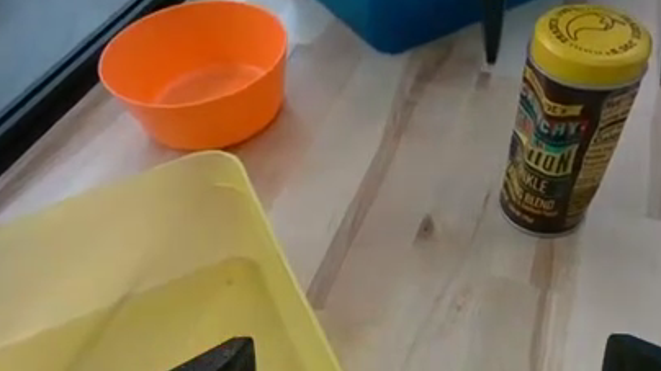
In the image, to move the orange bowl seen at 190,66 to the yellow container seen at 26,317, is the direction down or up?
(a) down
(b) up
a
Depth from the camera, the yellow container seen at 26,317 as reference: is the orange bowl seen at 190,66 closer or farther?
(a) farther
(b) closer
a
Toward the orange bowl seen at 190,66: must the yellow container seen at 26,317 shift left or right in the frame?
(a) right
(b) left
a
